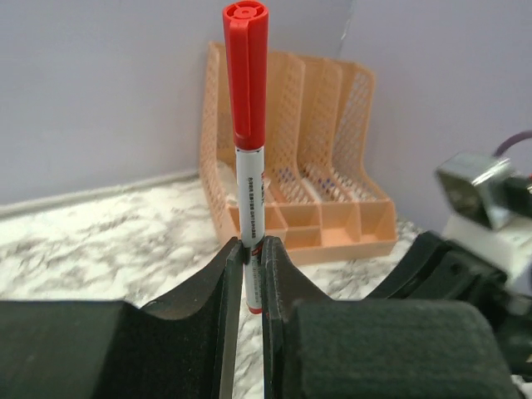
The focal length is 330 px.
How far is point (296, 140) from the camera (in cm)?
63.8
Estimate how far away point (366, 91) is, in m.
0.691
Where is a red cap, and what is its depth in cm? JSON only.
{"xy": [244, 17], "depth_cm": 8.4}
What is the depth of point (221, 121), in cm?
69.9
